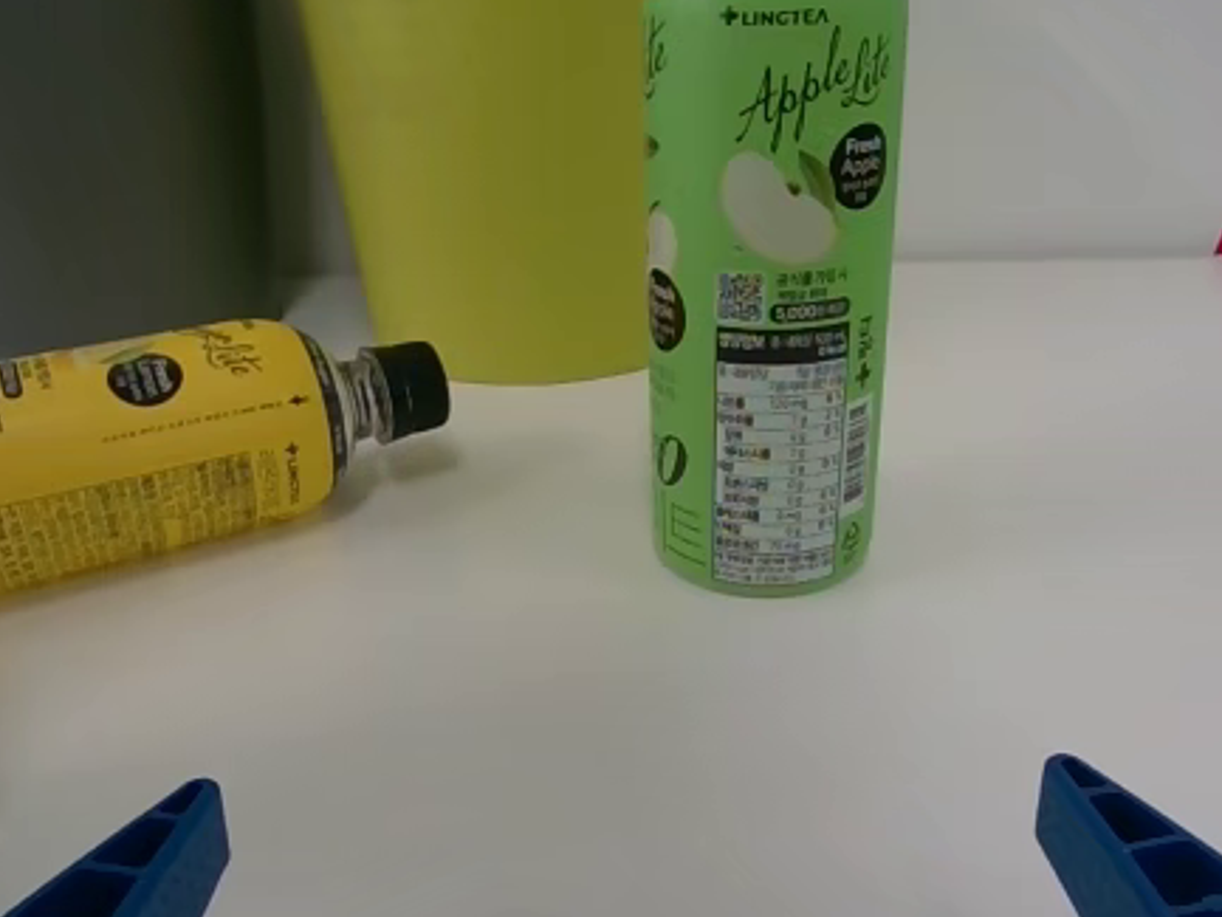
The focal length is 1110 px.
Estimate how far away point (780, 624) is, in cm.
29.6
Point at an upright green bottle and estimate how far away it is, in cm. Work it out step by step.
Position in the image: (774, 184)
Edge pixels: (647, 155), (896, 155)
Apparent size = 896 − 647 = 249 px
Physical size ≈ 5.9 cm
Distance from the camera = focal length × physical size / apparent size = 1110 × 5.9 / 249 = 26.3 cm
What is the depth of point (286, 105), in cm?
56.2
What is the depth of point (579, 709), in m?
0.265
